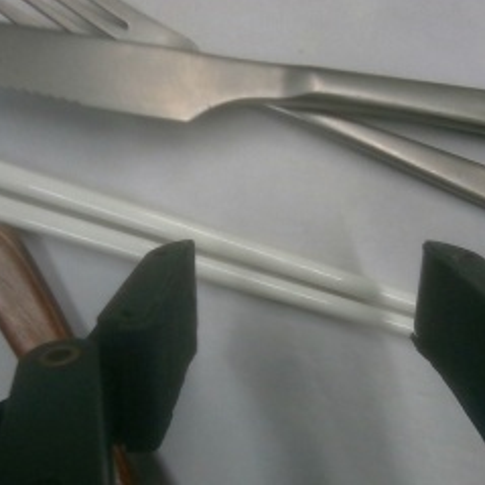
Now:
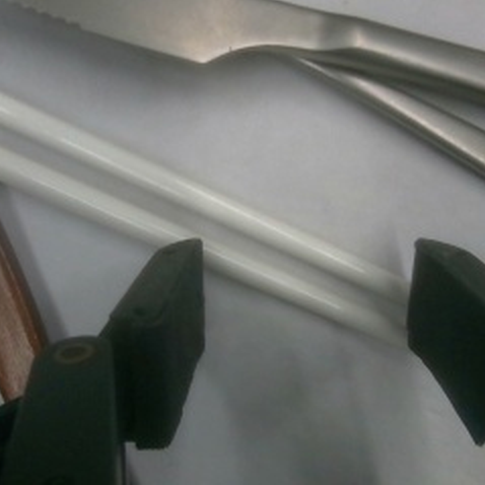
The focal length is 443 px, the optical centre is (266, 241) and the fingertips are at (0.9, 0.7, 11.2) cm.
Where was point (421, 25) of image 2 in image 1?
[367, 63]
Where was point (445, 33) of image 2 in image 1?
[389, 68]
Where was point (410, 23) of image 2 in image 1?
[357, 66]
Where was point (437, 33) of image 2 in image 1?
[382, 69]
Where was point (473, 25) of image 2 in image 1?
[411, 59]
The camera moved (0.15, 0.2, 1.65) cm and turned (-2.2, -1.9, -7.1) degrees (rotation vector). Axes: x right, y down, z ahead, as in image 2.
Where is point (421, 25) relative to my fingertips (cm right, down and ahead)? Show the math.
Match in image 1: (367, 63)
Lens distortion: small
Without the rotation = (367, 63) rotated by (2.2, 1.9, 7.1) degrees = (407, 56)
Parallax in y = 56 - 25 = 31 px
Pixels from centre = 56 - 241 = -185 px
Depth = (focal length * move down - pixels from centre * move ahead) / parallax = (443 * 0.2 - (-185) * 1.65) / 31 = (88.6 - (-305.25)) / 31 = 393.85 / 31 = 12.7 cm
Right of the camera = (x - centre x) * depth / focal length = (421 - 266) * 12.7 / 443 = 4.4 cm
Down from the camera = (y - centre y) * depth / focal length = (25 - 241) * 12.7 / 443 = -6.2 cm
Offset = (right, down, depth) - fingertips = (4.4, -6.2, 12.7) - (0.9, 0.7, 11.2) = (3.5, -6.9, 1.5) cm
Is that point where the fingertips would close? no
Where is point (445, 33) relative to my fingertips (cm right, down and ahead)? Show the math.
Match in image 1: (389, 68)
Lens distortion: small
Without the rotation = (389, 68) rotated by (2.2, 1.9, 7.1) degrees = (429, 64)
Parallax in y = 64 - 33 = 31 px
Pixels from centre = 64 - 241 = -177 px
Depth = (focal length * move down - pixels from centre * move ahead) / parallax = (443 * 0.2 - (-177) * 1.65) / 31 = (88.6 - (-292.05)) / 31 = 380.65 / 31 = 12.3 cm
Right of the camera = (x - centre x) * depth / focal length = (445 - 266) * 12.3 / 443 = 5.0 cm
Down from the camera = (y - centre y) * depth / focal length = (33 - 241) * 12.3 / 443 = -5.8 cm
Offset = (right, down, depth) - fingertips = (5.0, -5.8, 12.3) - (0.9, 0.7, 11.2) = (4.1, -6.5, 1.1) cm
Is that point where the fingertips would close? no
